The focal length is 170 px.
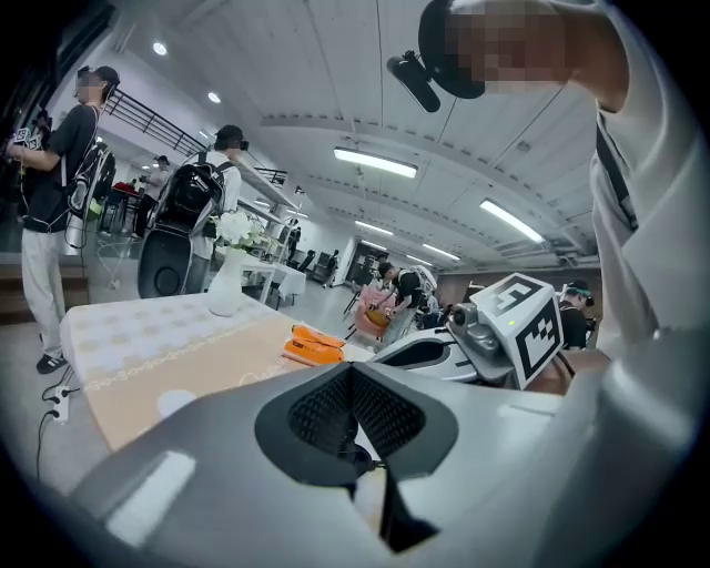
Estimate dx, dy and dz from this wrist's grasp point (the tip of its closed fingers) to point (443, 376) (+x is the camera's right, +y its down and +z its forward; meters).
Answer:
(0.067, 0.025, 0.006)

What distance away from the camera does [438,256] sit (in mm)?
4650

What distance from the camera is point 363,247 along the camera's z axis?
4.876m

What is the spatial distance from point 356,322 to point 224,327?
94.48 inches

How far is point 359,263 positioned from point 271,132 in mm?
3793

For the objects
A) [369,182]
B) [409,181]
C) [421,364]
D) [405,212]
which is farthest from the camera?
[405,212]

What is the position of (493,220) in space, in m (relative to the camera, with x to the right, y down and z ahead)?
(2.762, -1.181, 2.581)

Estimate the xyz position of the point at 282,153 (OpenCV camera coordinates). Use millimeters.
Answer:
(-1410, -2627, 2828)

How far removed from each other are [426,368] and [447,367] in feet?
0.061

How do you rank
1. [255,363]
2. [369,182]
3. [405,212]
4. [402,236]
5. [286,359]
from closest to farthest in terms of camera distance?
1. [255,363]
2. [286,359]
3. [369,182]
4. [405,212]
5. [402,236]

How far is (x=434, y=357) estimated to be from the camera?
169 millimetres

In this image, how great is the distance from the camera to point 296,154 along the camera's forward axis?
2.934 m

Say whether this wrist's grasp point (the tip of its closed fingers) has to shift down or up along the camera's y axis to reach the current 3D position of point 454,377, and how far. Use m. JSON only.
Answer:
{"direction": "down", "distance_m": 0.024}

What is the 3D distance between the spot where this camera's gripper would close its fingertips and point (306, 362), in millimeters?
338

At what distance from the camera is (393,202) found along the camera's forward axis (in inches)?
142.32

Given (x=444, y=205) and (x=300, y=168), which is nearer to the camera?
(x=444, y=205)

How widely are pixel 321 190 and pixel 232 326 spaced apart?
14.588 feet

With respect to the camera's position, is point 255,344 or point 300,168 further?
point 300,168

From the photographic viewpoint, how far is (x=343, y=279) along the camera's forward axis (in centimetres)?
485.2

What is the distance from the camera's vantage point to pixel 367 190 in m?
3.644

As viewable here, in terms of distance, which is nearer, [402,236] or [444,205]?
[444,205]

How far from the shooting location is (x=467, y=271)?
4.893m

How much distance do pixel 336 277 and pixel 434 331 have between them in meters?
4.645

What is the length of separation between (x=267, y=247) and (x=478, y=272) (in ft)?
18.860

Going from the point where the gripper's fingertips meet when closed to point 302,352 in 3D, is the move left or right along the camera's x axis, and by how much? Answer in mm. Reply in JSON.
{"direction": "left", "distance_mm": 128}

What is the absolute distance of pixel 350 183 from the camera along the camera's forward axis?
11.906 ft

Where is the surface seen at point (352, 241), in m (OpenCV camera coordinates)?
(0.037, -1.134, 4.710)
